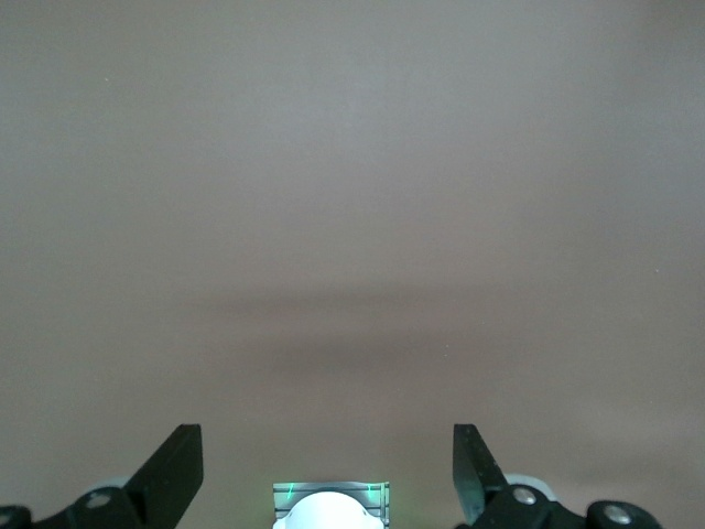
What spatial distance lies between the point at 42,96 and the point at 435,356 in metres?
0.678

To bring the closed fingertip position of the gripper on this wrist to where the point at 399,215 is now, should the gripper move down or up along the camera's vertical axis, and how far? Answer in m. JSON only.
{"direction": "up", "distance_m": 0.141}

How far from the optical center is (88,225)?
0.619 metres

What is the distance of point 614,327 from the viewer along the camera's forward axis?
67.2 centimetres

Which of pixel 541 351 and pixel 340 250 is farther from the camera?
pixel 541 351

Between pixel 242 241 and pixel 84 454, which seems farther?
pixel 84 454

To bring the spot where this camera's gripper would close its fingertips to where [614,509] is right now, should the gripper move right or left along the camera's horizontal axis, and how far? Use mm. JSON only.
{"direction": "right", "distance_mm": 68}

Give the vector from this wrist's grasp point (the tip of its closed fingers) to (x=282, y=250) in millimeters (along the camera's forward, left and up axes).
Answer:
(469, 98, 90)

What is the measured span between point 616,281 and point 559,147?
0.228 meters

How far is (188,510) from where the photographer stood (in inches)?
28.44

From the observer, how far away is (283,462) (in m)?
0.707

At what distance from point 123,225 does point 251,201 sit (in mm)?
192

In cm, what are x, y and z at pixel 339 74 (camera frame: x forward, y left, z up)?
(58.5, 2.2, 26.8)

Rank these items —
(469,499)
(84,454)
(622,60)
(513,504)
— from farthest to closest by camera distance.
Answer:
(84,454)
(622,60)
(469,499)
(513,504)

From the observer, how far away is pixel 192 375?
2.201ft

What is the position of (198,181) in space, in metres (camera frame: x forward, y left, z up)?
(0.610, 0.225, 0.126)

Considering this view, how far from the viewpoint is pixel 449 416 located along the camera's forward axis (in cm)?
69.6

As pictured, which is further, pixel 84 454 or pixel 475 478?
pixel 84 454

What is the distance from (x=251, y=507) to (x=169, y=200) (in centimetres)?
52.7

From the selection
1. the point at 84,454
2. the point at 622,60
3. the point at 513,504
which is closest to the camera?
the point at 513,504

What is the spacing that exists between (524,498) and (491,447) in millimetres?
682

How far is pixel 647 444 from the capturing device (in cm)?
71.6

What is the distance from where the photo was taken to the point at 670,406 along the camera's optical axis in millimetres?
702

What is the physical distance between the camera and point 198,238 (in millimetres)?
627

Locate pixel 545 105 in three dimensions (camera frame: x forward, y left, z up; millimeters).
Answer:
(600, -269, 232)

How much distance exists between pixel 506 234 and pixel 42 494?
0.865 metres

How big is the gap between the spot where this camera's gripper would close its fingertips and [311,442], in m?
0.584
